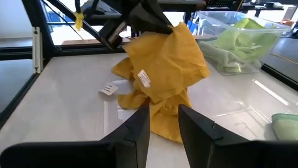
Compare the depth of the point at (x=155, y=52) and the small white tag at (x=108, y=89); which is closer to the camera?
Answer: the point at (x=155, y=52)
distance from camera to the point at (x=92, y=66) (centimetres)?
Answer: 51.3 cm
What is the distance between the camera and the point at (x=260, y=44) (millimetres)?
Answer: 445 mm
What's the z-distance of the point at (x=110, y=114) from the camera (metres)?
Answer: 0.333 m
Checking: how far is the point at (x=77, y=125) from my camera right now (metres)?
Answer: 0.306 m
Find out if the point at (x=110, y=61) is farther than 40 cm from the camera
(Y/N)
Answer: Y
